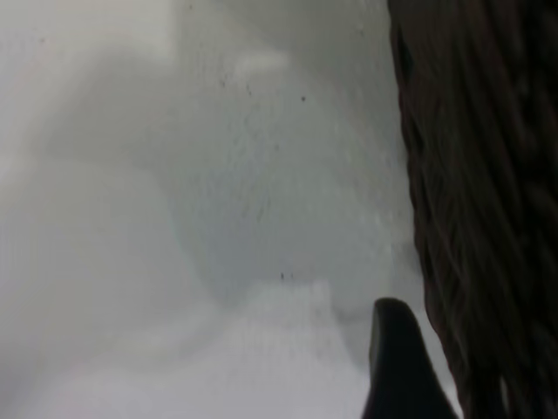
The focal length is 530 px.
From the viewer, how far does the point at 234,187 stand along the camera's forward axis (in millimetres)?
186

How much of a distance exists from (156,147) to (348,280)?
0.288ft

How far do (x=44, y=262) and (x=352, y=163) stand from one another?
11.1cm

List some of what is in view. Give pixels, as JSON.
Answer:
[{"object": "woven wall", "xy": [488, 192]}]

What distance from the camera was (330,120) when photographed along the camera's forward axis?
185 mm

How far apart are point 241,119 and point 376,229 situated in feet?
0.216

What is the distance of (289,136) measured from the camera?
18.4cm

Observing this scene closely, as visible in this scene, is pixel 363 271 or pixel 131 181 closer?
pixel 131 181

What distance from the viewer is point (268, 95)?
0.178 metres

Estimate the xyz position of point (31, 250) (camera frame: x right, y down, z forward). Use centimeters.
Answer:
(-8.4, 1.2, 17.9)

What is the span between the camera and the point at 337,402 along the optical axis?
8.86 inches

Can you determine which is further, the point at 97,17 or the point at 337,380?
the point at 337,380

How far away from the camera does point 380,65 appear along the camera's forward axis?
0.182 meters

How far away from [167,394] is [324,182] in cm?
10.1

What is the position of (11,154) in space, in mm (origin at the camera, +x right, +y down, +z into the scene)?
(-85, -19, 168)

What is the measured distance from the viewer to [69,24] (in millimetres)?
160

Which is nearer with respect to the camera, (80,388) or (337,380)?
(80,388)

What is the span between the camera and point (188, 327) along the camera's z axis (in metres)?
0.200
